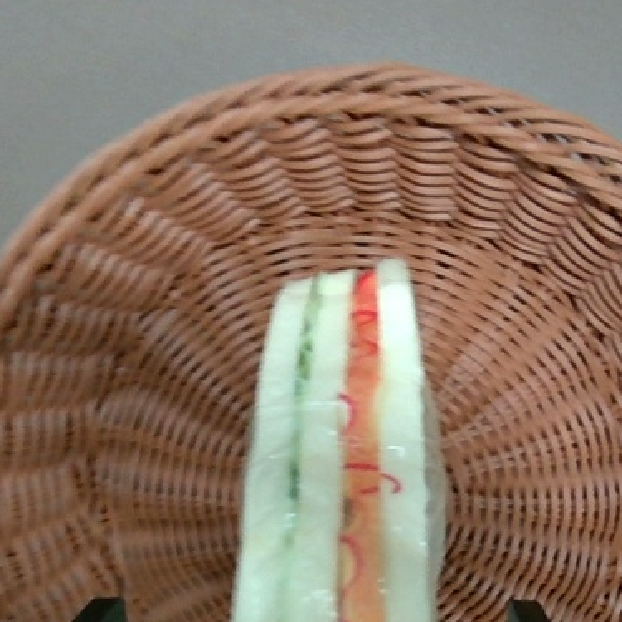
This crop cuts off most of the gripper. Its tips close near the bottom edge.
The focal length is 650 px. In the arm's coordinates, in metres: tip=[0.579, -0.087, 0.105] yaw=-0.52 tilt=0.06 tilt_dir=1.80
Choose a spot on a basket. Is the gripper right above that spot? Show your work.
Basket: pixel (616, 445)
Going straight down, the gripper lands at: (321, 609)
Offset right in the image ≈ 0.103 m
Offset up in the image ≈ 0.026 m
Image right, in the arm's axes = (cos(yaw), sin(yaw)) = (cos(-0.52), sin(-0.52)) = (0.868, -0.497)
Image up, in the arm's axes = (-sin(yaw), cos(yaw)) = (0.497, 0.868)
Move = offset right * image right + offset up * image up = 0.103 * (0.868, -0.497) + 0.026 * (0.497, 0.868) = (0.102, -0.029) m
Target = tip + move = (0.579, -0.087) + (0.102, -0.029) = (0.681, -0.116) m
Length of the move = sqrt(0.102^2 + (-0.029)^2) = 0.106 m
Lined up (within 0.02 m)? 0.106 >= 0.02, so no
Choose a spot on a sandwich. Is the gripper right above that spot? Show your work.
Sandwich: pixel (330, 526)
Going straight down, the gripper lands at: (321, 609)
Offset right in the image ≈ 0.003 m
Offset up in the image ≈ 0.023 m
Image right, in the arm's axes = (cos(yaw), sin(yaw)) = (cos(-0.52), sin(-0.52)) = (0.868, -0.497)
Image up, in the arm's axes = (-sin(yaw), cos(yaw)) = (0.497, 0.868)
Move = offset right * image right + offset up * image up = 0.003 * (0.868, -0.497) + 0.023 * (0.497, 0.868) = (0.014, 0.018) m
Target = tip + move = (0.579, -0.087) + (0.014, 0.018) = (0.593, -0.069) m
Length of the move = sqrt(0.014^2 + 0.018^2) = 0.023 m
Lined up (within 0.02 m)? 0.023 >= 0.02, so no
